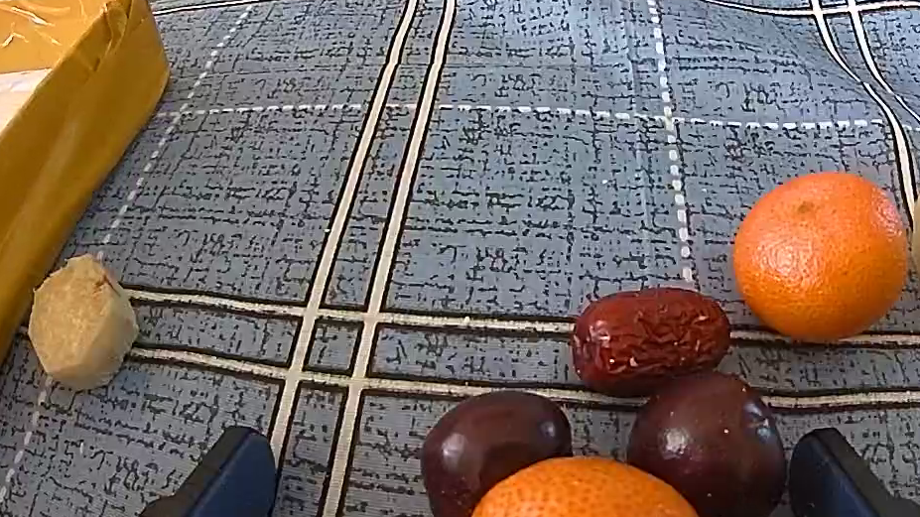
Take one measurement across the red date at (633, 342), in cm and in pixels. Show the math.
True span ≈ 3.1 cm
Endpoints: (572, 351), (730, 330)
Span in pixels = sqrt((730 - 572)^2 + (351 - 330)^2) = 159 px
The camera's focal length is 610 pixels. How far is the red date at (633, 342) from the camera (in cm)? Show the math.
Depth = focal length * true span / span in pixels = 610 * 3.1 / 159 = 11.9 cm
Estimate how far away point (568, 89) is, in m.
0.17
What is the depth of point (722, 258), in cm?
14.2
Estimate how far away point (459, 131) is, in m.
0.17
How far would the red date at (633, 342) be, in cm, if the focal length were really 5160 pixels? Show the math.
Depth = focal length * true span / span in pixels = 5160 * 3.1 / 159 = 100.6 cm
